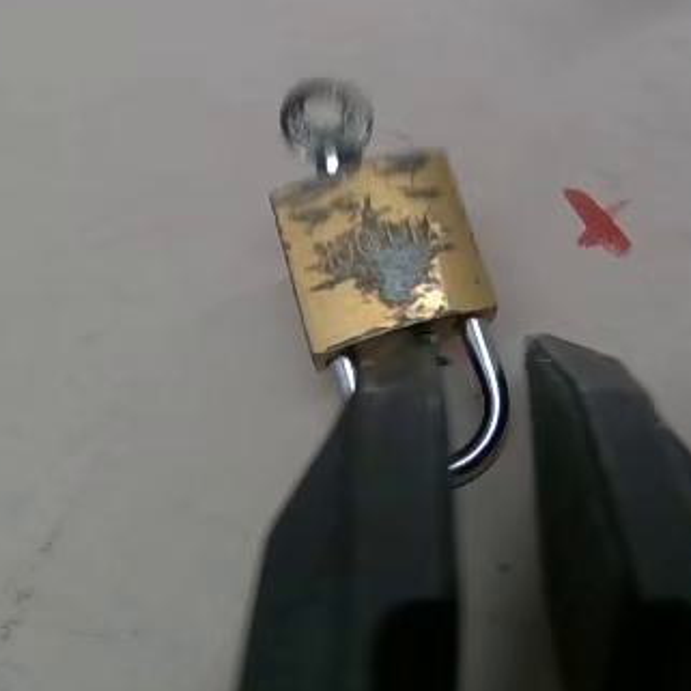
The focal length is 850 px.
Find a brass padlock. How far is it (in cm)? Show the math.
Location: (382, 255)
Edge pixels: (299, 305), (479, 254)
Apparent size = sqrt((479 - 299)^2 + (305 - 254)^2) = 187 px
True size ≈ 2.5 cm
Distance from the camera = focal length * true size / apparent size = 850 * 2.5 / 187 = 11.4 cm
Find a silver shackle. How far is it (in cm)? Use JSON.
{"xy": [485, 422], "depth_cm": 10.6}
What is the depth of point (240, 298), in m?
0.129
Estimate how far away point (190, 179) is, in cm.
14.8
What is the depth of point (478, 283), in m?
0.113
